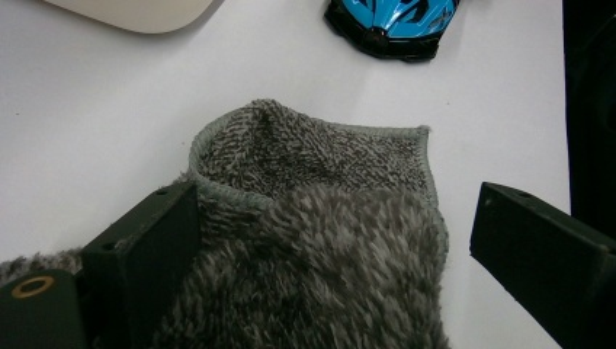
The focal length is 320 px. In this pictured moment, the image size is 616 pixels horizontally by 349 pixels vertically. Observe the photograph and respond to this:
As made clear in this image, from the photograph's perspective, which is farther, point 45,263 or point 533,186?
point 533,186

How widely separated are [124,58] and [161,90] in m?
0.030

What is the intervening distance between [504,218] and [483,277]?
6.8 centimetres

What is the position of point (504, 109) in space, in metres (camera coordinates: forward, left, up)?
(0.175, -0.110, 0.036)

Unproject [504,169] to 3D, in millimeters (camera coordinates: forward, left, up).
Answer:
(159, -100, 3)

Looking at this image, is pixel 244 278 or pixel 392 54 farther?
pixel 392 54

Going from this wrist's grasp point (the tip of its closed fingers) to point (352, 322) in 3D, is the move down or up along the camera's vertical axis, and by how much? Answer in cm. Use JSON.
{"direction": "down", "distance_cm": 4.0}

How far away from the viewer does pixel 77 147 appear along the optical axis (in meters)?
0.143

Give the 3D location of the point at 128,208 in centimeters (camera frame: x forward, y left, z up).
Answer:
(13.4, 7.7, -1.4)

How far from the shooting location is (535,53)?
0.195m

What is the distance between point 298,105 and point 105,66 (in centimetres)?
10.2

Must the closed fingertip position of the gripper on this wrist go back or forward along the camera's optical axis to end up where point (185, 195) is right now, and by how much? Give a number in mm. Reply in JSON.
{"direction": "back", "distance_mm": 27}

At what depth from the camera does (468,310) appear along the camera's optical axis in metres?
0.130

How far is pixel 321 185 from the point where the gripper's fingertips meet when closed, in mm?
13

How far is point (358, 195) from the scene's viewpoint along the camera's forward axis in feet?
0.375

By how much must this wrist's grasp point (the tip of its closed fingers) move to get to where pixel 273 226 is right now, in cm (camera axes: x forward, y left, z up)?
(0.8, 2.3, -1.2)

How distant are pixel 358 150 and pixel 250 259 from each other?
2.52 inches

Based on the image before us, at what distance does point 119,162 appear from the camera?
0.142 meters

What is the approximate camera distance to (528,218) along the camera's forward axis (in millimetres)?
76

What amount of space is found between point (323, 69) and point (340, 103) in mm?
24

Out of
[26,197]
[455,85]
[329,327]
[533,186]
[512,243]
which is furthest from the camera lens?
[455,85]

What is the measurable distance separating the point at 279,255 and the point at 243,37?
12.5 centimetres

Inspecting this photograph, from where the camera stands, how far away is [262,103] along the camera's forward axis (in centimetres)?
11.6

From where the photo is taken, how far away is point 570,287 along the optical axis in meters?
0.066

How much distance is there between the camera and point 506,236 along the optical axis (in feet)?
0.269

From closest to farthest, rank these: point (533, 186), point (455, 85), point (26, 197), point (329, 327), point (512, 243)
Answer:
point (512, 243), point (329, 327), point (26, 197), point (533, 186), point (455, 85)

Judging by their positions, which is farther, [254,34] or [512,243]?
[254,34]
